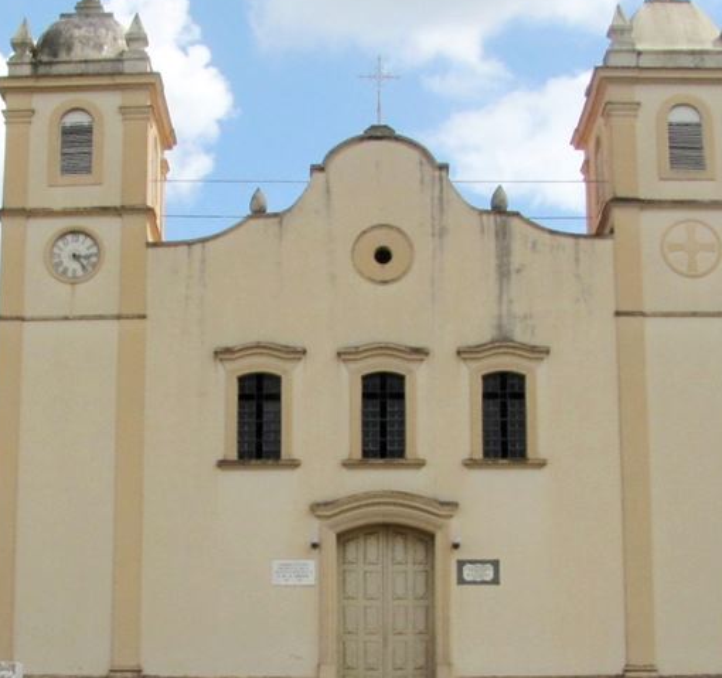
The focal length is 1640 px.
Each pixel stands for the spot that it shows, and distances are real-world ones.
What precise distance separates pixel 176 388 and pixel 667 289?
7.25m

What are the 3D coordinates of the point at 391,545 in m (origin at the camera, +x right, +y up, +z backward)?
(0.43, -2.92, -23.14)

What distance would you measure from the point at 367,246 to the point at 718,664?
25.4ft

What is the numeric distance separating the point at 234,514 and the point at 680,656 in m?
6.49

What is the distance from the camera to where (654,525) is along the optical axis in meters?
22.9

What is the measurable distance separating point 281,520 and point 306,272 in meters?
3.64

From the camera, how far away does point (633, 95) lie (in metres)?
24.6

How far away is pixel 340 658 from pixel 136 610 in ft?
9.50

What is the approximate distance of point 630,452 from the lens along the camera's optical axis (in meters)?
23.1

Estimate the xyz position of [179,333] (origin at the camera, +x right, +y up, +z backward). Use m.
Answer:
(-2.62, 0.08, -23.72)

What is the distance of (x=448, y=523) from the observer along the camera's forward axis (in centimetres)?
2287

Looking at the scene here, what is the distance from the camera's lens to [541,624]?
22578 millimetres

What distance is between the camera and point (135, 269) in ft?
78.5

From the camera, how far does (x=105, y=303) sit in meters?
23.9

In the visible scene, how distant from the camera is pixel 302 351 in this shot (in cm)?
2351

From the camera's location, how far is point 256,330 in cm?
2371

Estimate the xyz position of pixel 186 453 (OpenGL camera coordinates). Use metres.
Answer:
(-2.47, -1.62, -23.27)

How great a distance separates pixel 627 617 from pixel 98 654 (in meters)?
7.32
